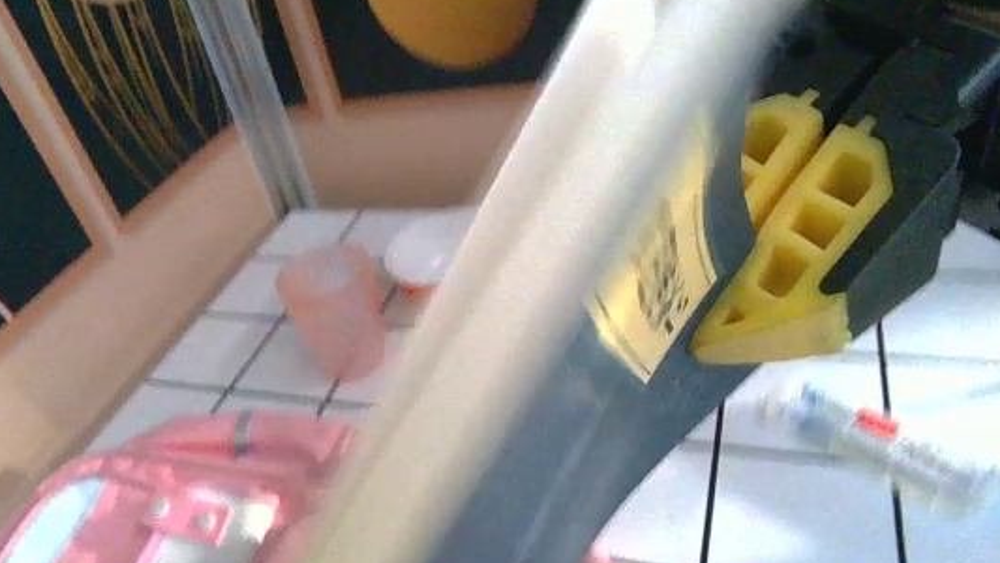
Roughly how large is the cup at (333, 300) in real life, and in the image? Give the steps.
Physical size ≈ 11.0 cm
Edges: (317, 250), (359, 377)
Size in pixels = √((359 - 317)² + (377 - 250)²) = 134 px
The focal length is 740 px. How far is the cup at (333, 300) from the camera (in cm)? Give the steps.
Depth = focal length × physical size / size in pixels = 740 × 11.0 / 134 = 60.7 cm
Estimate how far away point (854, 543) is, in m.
0.416
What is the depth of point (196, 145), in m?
0.795
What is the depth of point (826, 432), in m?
0.467
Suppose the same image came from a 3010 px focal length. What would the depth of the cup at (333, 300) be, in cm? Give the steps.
Depth = focal length × physical size / size in pixels = 3010 × 11.0 / 134 = 247.1 cm
